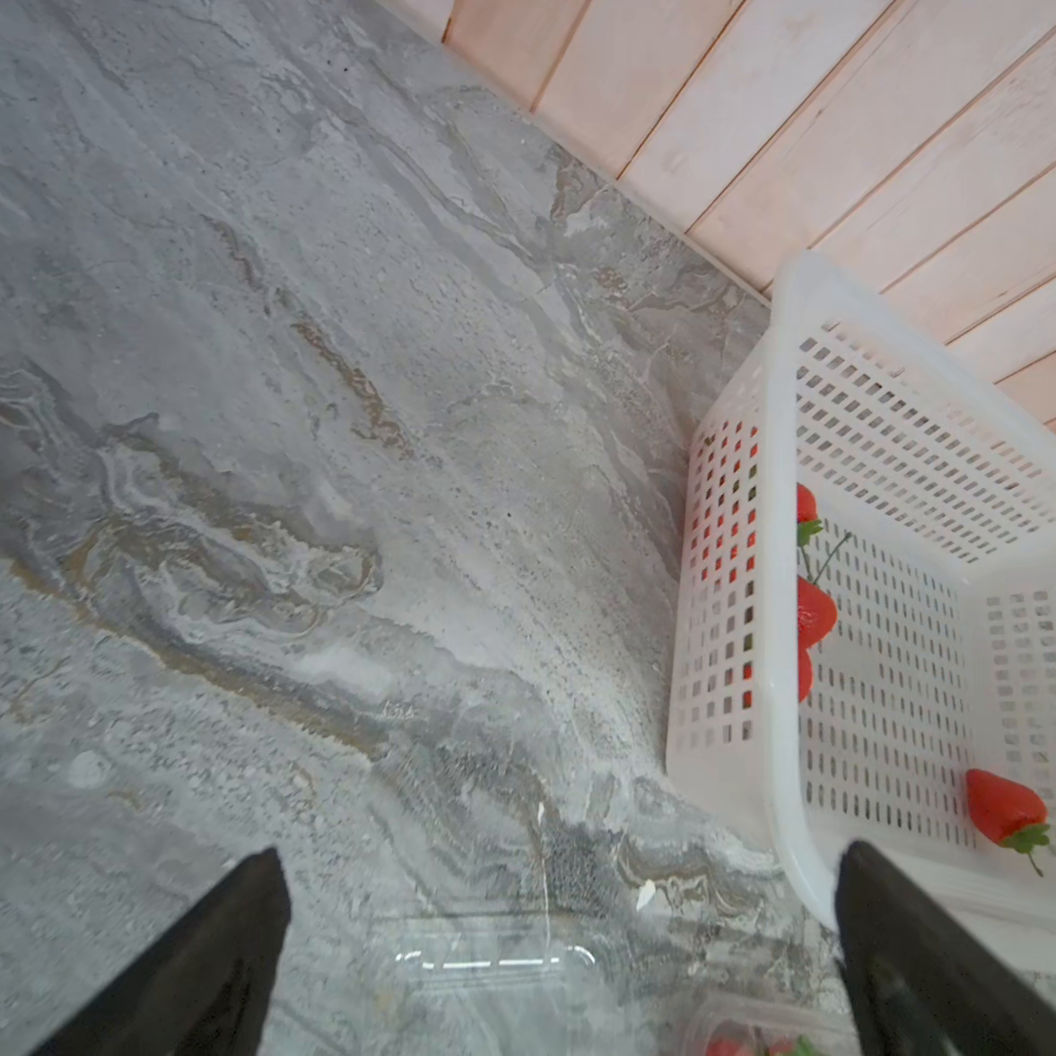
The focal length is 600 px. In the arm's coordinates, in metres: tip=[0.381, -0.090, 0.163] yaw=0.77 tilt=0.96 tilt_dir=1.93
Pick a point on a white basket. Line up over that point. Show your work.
White basket: at (996, 658)
Spot straight below the gripper: (351, 825)
Offset right in the image ~ 0.420 m
Offset up in the image ~ 0.090 m
Image right, in the arm's axes = (cos(yaw), sin(yaw)) = (cos(0.77), sin(0.77)) = (0.718, 0.696)
Image up, in the arm's axes = (-sin(yaw), cos(yaw)) = (-0.696, 0.718)
Move = offset right * image right + offset up * image up = 0.420 * (0.718, 0.696) + 0.090 * (-0.696, 0.718) = (0.239, 0.357) m
New position = tip + move = (0.381, -0.090) + (0.239, 0.357) = (0.620, 0.267) m
Distance to move = sqrt(0.239**2 + 0.357**2) = 0.430 m
Lined up before moving (within 0.02 m)? 0.430 >= 0.02, so no
